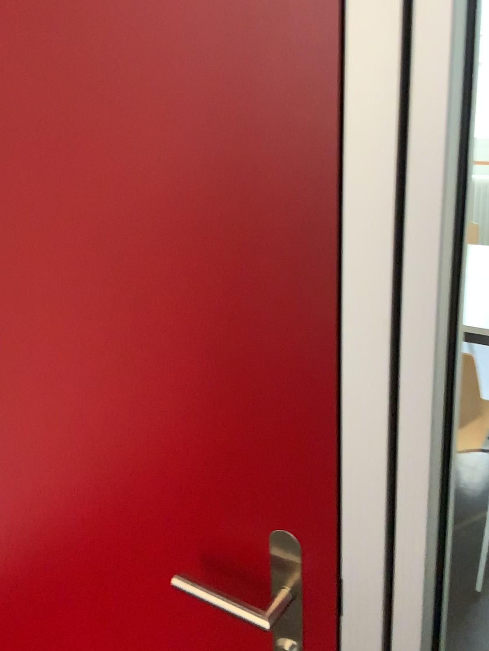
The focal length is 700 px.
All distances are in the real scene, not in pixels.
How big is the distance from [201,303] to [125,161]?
0.58 ft

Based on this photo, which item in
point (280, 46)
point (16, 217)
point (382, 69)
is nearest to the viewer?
point (382, 69)

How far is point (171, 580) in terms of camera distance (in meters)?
0.90

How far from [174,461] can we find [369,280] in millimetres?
355

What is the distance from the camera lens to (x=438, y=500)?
70cm

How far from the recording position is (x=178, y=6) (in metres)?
0.67

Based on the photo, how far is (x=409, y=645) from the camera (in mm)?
764

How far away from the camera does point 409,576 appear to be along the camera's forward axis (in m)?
0.73

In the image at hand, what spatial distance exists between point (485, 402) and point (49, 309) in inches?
68.0

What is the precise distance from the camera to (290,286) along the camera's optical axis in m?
0.70

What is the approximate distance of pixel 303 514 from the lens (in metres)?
0.78

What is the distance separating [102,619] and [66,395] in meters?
0.35

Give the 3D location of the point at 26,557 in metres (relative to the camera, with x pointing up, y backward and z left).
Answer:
(-0.36, -1.11, 0.34)

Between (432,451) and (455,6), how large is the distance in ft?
1.29

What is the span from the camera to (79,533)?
102cm

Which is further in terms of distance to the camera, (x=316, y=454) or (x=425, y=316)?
(x=316, y=454)

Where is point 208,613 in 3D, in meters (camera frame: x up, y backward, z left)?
(-0.36, -0.91, 0.05)

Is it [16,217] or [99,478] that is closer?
[16,217]

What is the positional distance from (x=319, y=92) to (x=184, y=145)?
0.53 feet

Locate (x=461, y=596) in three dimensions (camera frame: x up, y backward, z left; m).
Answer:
(-0.90, -2.42, -0.72)

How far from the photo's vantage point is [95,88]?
749mm

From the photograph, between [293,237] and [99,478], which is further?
[99,478]

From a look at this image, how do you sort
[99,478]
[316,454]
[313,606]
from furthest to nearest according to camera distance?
[99,478] → [313,606] → [316,454]
